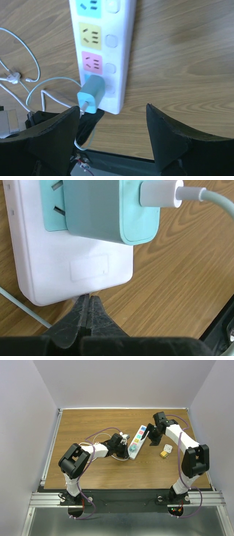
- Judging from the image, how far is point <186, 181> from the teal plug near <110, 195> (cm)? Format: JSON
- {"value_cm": 16.3}
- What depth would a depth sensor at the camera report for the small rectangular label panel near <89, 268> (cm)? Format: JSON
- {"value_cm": 13.0}
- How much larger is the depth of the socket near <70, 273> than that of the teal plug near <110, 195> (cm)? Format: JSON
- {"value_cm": 3.7}
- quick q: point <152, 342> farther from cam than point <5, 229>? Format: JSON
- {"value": false}
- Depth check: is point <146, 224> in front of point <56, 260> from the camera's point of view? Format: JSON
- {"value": true}
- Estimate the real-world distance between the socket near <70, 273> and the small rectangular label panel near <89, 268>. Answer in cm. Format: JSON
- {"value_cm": 1.3}
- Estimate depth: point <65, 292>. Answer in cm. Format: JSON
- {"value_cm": 12.4}
